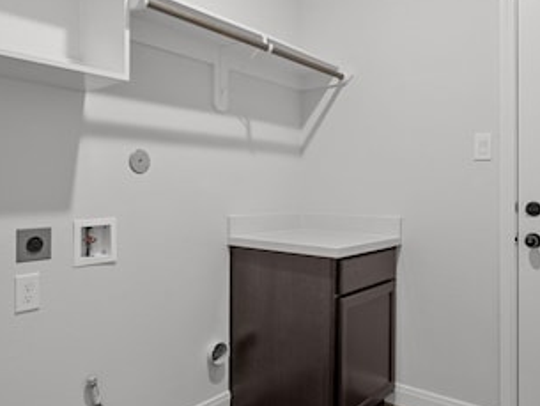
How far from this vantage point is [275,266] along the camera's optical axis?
2.04 m

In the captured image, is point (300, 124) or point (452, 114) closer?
point (452, 114)

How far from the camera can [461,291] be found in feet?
6.95

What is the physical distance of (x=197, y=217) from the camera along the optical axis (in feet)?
6.83

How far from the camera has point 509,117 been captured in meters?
1.95

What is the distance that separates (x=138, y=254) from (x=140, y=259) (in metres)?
0.02

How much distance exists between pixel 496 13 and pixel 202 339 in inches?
76.5

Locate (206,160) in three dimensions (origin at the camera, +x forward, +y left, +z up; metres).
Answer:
(2.12, 0.29, 0.20)

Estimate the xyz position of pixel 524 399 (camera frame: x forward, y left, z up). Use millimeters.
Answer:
(1956, -1079, -828)

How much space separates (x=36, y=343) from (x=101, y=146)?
709 millimetres

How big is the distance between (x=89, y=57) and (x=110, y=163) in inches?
15.2

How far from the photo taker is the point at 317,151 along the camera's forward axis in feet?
8.52

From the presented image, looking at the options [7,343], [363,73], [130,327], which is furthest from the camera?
[363,73]

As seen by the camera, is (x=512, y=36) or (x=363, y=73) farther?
(x=363, y=73)

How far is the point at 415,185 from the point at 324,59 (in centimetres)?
88

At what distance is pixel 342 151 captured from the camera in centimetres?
249

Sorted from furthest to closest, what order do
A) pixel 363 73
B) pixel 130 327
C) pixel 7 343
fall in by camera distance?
1. pixel 363 73
2. pixel 130 327
3. pixel 7 343

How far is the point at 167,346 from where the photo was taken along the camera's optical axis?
196 centimetres

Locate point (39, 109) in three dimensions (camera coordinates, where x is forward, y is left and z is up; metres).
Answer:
(1.55, 0.76, 0.31)

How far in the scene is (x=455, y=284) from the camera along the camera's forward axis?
213 centimetres

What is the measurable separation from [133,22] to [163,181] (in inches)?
24.8

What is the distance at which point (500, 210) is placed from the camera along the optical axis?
6.54 feet

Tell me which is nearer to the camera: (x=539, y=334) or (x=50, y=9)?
(x=50, y=9)
